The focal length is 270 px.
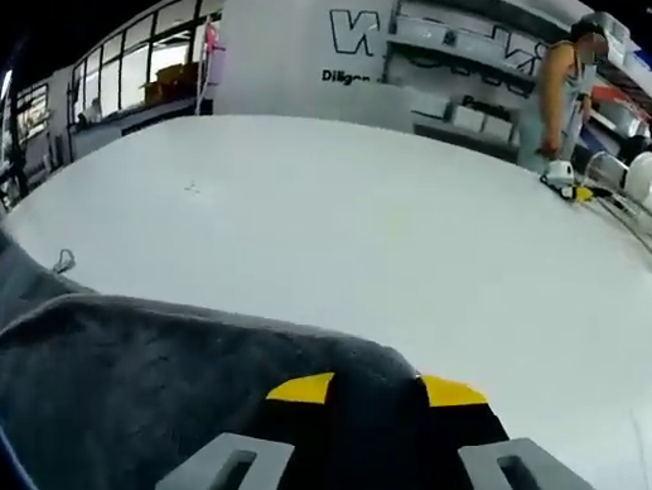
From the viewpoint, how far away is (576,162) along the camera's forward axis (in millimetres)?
1547

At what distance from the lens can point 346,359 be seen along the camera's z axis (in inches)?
4.71

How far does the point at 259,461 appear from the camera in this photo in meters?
0.054

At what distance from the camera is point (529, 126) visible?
3.375ft

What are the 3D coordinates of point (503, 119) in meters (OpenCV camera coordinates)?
(1.533, -1.168, 1.817)

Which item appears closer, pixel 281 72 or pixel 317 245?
pixel 317 245

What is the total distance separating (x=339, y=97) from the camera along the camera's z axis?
2213mm

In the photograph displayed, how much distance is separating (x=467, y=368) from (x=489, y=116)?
84.83 inches

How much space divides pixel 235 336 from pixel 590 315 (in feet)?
1.015

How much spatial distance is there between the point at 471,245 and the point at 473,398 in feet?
0.665

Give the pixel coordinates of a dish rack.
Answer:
(645, 211)

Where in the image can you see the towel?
(141, 384)

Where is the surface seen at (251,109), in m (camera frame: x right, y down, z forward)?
(-0.786, -1.340, 2.363)

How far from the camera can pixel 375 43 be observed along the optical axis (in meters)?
1.849

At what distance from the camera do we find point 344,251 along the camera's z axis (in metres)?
0.224

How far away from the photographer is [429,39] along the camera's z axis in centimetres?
146.7

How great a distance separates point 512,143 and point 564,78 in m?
0.908

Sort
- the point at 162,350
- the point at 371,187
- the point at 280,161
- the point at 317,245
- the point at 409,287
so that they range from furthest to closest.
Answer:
the point at 280,161 → the point at 371,187 → the point at 317,245 → the point at 409,287 → the point at 162,350

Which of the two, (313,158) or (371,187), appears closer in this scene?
(371,187)
